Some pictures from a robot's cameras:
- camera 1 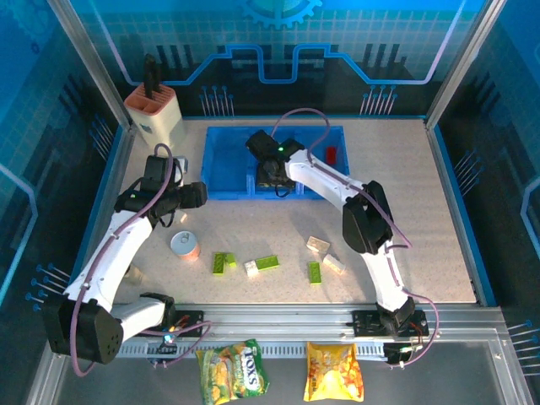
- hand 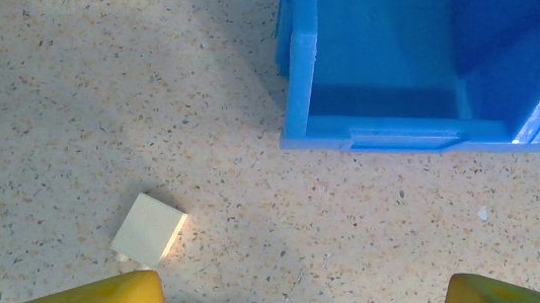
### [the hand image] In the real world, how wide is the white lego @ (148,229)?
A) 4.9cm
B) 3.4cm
B) 3.4cm

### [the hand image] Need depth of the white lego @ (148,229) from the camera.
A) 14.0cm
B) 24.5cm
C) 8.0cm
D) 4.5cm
B) 24.5cm

